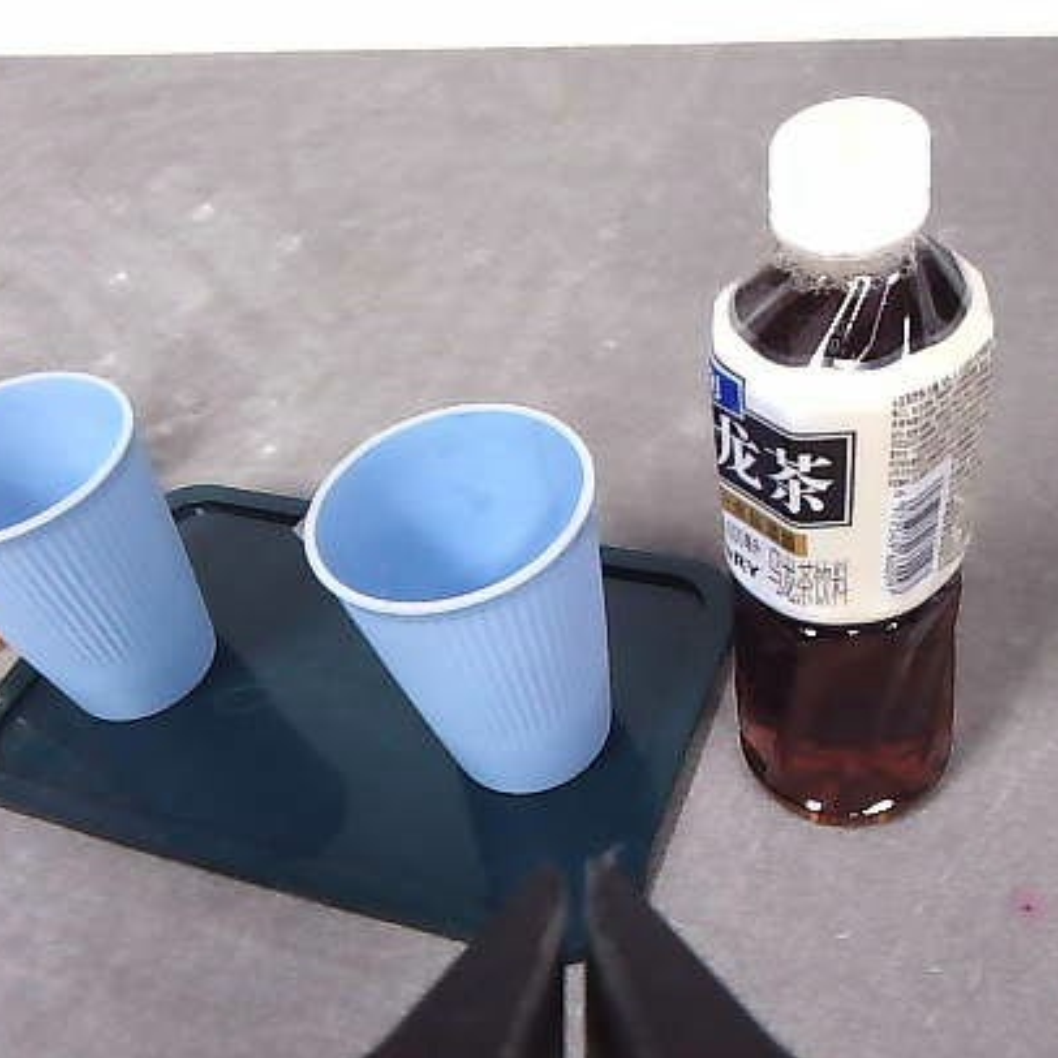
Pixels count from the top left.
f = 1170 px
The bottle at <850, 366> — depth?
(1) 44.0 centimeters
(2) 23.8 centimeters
(2)

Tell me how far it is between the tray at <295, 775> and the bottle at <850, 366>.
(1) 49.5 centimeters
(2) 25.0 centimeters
(2)

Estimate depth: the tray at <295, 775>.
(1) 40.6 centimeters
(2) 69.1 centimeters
(1)

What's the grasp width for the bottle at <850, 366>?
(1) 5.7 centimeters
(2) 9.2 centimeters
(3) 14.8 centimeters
(1)

